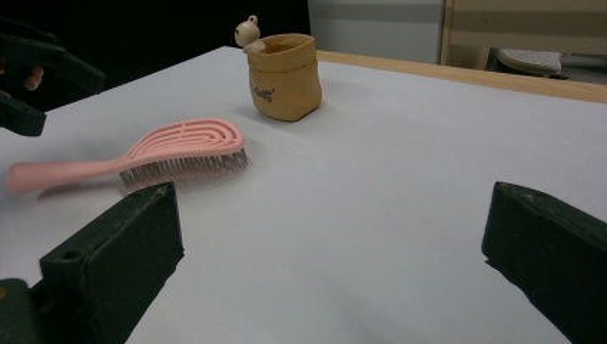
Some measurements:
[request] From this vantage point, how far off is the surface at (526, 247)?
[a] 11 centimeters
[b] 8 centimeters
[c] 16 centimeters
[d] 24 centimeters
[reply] [b]
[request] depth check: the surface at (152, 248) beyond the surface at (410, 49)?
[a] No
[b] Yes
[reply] [a]
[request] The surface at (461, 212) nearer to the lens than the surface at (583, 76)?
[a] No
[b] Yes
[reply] [b]
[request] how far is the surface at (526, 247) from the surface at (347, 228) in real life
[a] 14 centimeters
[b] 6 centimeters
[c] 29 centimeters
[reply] [a]
